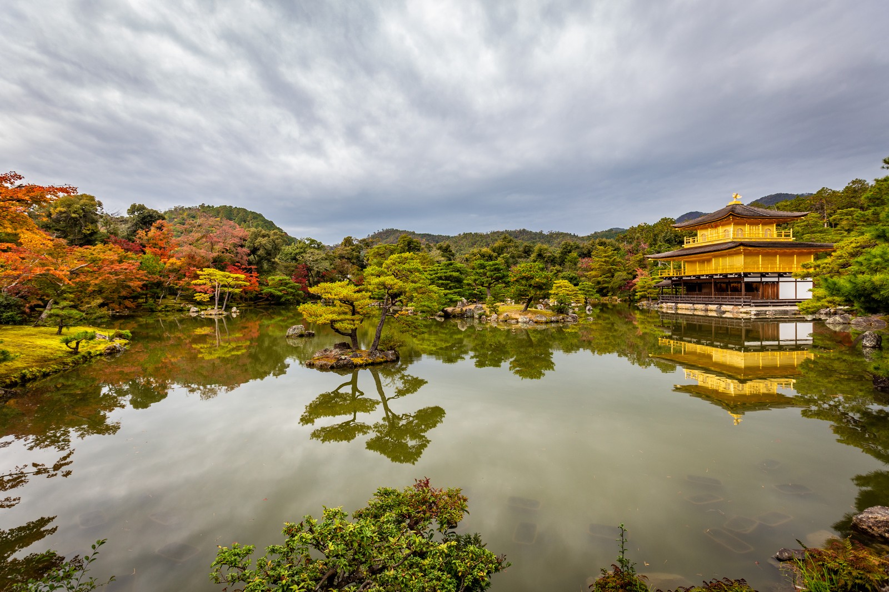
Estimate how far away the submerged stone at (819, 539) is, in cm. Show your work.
Edge pixels: (804, 543), (838, 537)
True size ≈ 35.1 cm
Size in pixels = √((838 − 804)² + (543 − 537)²) = 35 px
Focal length ≈ 330 px
Distance from the camera = focal length × true size ÷ size in pixels = 330 × 35.1 ÷ 35 = 330.9 cm
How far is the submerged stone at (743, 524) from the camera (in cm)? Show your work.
Edge pixels: (726, 522), (756, 527)
True size ≈ 33.6 cm
Size in pixels = √((756 − 726)² + (527 − 522)²) = 30 px
Distance from the camera = focal length × true size ÷ size in pixels = 330 × 33.6 ÷ 30 = 369.6 cm
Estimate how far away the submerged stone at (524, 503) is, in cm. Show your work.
Edge pixels: (508, 500), (539, 506)
True size ≈ 39.1 cm
Size in pixels = √((539 − 508)² + (506 − 500)²) = 32 px
Distance from the camera = focal length × true size ÷ size in pixels = 330 × 39.1 ÷ 32 = 403.2 cm
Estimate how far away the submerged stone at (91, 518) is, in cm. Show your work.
Edge pixels: (78, 522), (108, 515)
True size ≈ 35.7 cm
Size in pixels = √((108 − 78)² + (522 − 515)²) = 31 px
Distance from the camera = focal length × true size ÷ size in pixels = 330 × 35.7 ÷ 31 = 380.0 cm
